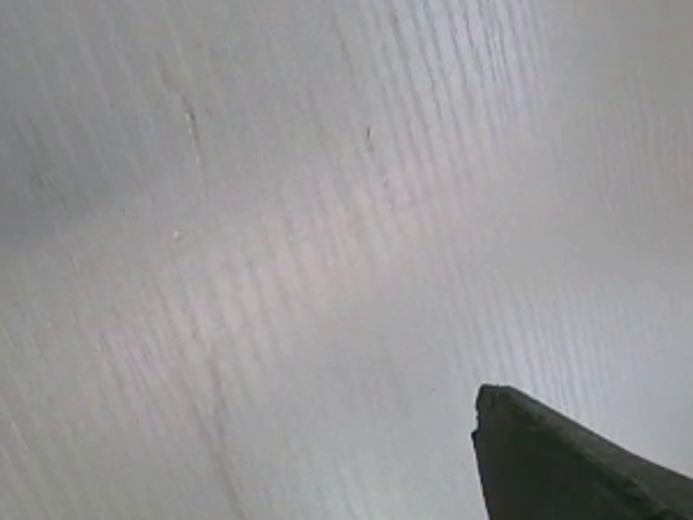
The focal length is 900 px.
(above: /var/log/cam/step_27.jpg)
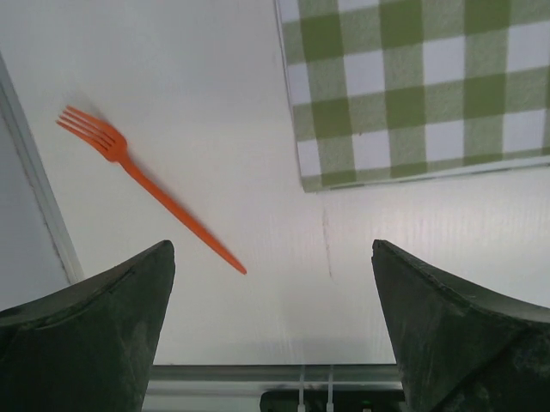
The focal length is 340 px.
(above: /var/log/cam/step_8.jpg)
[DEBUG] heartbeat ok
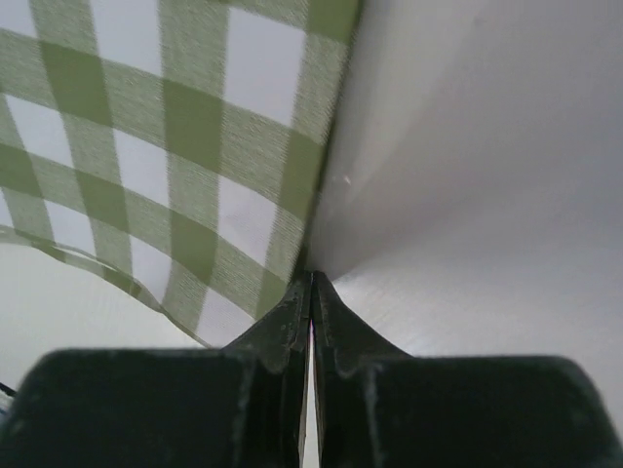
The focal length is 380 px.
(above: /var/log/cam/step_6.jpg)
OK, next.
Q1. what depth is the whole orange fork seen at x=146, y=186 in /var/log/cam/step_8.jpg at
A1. Close to 255 mm.

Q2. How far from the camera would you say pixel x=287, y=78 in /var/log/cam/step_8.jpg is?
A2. Maybe 222 mm.

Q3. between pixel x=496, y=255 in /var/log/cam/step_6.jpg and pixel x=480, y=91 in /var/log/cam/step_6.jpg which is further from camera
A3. It's pixel x=496, y=255 in /var/log/cam/step_6.jpg.

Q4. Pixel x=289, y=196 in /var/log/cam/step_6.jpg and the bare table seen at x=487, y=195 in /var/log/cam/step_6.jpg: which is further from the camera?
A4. It would be pixel x=289, y=196 in /var/log/cam/step_6.jpg.

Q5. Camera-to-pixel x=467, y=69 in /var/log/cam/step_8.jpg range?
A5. It's 206 mm away.

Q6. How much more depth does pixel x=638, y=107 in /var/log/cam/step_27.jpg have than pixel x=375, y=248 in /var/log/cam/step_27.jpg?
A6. 47 mm, approximately.

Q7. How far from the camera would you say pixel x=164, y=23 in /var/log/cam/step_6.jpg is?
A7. About 114 mm from the camera.

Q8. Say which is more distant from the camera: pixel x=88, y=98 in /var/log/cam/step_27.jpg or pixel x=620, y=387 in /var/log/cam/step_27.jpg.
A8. Farther: pixel x=620, y=387 in /var/log/cam/step_27.jpg

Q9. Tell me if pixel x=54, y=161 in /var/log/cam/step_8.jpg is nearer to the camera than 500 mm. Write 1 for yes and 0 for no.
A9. 1

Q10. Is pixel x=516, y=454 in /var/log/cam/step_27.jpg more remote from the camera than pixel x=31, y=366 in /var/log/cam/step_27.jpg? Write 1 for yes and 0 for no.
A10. 0

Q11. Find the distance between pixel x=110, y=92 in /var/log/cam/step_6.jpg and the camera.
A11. Somewhere near 134 mm.

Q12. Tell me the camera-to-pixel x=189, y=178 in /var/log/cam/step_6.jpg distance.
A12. The camera is 146 mm from pixel x=189, y=178 in /var/log/cam/step_6.jpg.

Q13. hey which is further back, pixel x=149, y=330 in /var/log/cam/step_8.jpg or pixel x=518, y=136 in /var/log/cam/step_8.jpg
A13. I'd go with pixel x=518, y=136 in /var/log/cam/step_8.jpg.

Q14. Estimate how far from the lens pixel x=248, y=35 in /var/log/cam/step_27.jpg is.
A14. It's about 187 mm away.

